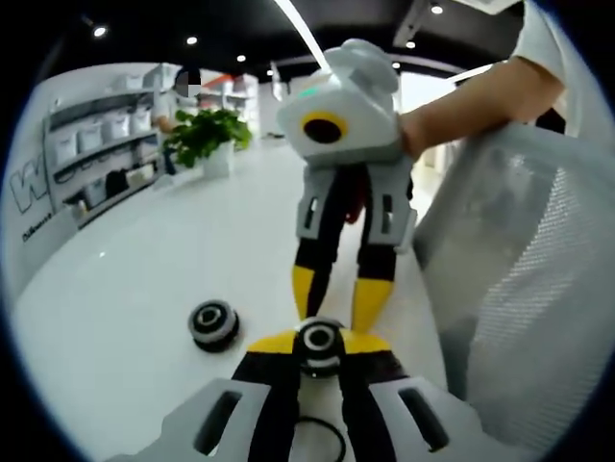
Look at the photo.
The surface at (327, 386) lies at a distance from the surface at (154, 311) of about 185 millimetres.
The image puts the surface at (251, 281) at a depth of 201 millimetres.
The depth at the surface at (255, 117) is 4025 millimetres.
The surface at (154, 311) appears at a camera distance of 157 millimetres.
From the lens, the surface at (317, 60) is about 3212 millimetres away.
